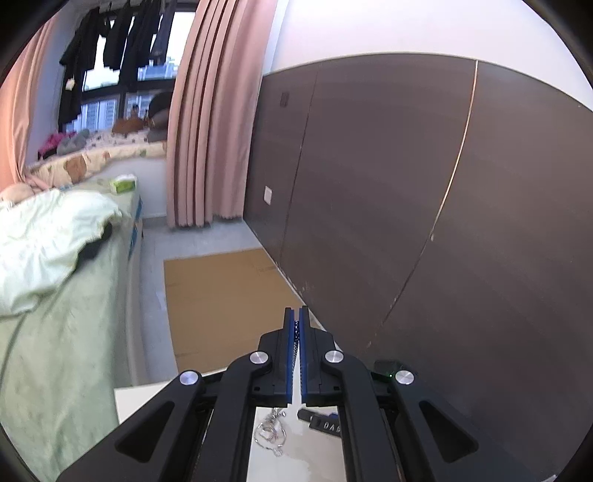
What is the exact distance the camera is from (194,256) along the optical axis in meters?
1.35

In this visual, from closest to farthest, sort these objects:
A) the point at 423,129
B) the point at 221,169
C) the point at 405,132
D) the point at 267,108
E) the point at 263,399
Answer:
1. the point at 263,399
2. the point at 423,129
3. the point at 405,132
4. the point at 267,108
5. the point at 221,169

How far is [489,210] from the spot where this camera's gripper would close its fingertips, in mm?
563

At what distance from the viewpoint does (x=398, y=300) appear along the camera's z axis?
0.69 m

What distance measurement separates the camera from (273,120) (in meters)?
1.23

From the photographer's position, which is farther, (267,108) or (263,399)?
(267,108)

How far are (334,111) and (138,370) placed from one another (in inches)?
46.15

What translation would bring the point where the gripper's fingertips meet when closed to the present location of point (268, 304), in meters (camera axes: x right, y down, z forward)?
(-0.144, 0.225, 1.014)

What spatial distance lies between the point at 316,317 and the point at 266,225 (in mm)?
696

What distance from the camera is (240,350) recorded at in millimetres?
887

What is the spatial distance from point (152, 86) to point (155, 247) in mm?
1764

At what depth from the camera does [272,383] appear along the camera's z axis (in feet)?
0.23

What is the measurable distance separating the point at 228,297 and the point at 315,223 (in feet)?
1.91

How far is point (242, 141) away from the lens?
4.753 feet

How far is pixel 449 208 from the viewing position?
1.648 ft

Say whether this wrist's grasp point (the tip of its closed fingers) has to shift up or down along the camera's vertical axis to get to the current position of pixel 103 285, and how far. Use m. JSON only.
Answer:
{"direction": "down", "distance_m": 0.053}

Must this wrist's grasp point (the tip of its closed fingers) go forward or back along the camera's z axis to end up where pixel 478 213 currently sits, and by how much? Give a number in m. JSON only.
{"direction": "forward", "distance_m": 0.298}

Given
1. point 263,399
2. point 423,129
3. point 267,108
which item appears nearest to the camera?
point 263,399

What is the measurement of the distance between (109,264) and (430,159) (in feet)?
3.30

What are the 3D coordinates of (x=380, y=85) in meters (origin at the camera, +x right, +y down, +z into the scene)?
(0.291, -0.585, 0.590)

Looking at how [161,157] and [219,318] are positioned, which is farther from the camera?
[161,157]

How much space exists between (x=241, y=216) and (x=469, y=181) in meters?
1.70

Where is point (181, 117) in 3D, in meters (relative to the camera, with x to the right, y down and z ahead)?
(-0.734, -0.869, 1.125)

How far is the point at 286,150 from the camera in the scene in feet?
3.78

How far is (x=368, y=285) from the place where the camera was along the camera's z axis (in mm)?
801

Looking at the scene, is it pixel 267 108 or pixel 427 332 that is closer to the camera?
pixel 427 332

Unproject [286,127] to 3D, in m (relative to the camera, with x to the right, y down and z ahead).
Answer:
(-0.057, -0.702, 1.125)
